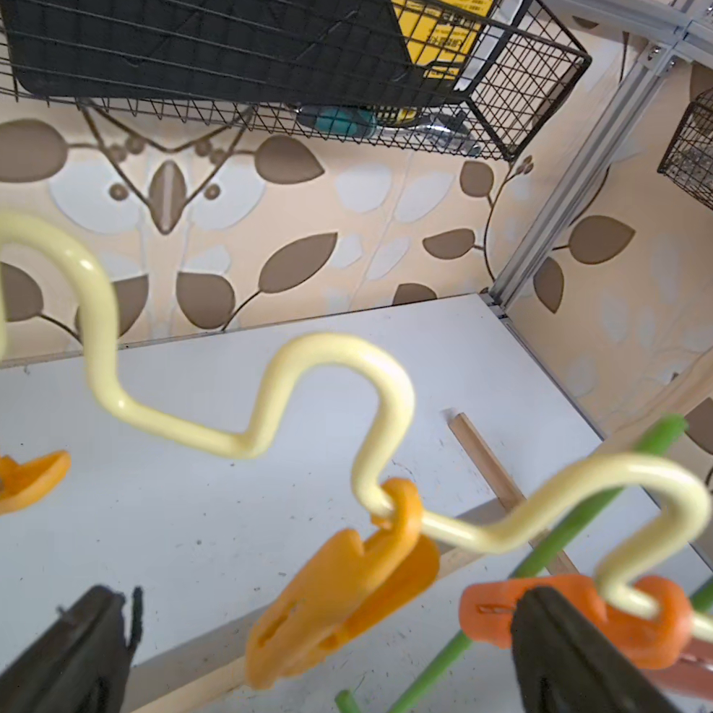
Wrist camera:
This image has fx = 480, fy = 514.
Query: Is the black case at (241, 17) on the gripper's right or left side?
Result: Left
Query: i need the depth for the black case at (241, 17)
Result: About 0.229 meters
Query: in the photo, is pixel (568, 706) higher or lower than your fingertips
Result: Lower
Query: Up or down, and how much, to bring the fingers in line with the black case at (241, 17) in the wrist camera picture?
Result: 0.111 meters up
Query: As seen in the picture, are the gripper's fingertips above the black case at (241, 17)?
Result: No
